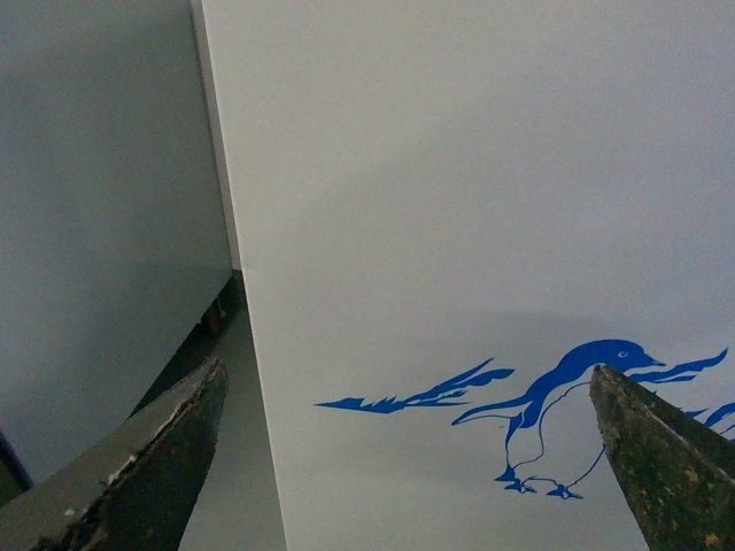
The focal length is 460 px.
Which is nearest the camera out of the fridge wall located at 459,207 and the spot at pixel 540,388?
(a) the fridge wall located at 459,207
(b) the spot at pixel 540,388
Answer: (a)
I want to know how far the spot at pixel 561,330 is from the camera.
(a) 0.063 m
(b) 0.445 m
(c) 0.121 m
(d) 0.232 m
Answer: (d)
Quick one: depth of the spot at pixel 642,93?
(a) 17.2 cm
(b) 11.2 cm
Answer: (a)
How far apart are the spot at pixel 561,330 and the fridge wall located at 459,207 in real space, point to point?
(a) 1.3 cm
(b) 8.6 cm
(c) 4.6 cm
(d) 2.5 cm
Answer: (b)
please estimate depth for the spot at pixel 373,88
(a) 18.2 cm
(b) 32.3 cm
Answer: (a)
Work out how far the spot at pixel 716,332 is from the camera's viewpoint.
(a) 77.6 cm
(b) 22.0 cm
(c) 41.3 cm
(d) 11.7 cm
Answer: (b)
